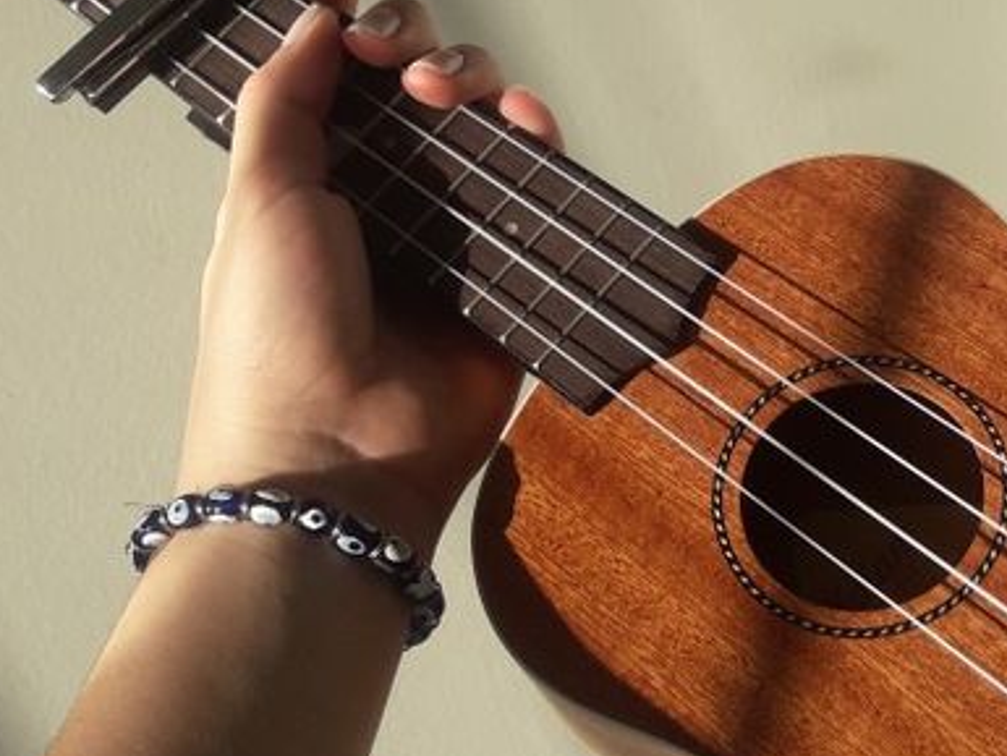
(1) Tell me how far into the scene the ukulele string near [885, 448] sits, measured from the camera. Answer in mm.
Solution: ~576 mm
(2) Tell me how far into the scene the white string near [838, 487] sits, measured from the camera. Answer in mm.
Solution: ~575 mm
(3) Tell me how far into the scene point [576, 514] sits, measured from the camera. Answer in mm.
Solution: ~585 mm
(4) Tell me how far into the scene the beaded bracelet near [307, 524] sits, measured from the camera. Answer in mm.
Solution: ~549 mm
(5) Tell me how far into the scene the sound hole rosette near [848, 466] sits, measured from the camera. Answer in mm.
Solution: ~598 mm
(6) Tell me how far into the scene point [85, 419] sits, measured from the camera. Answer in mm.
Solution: ~681 mm
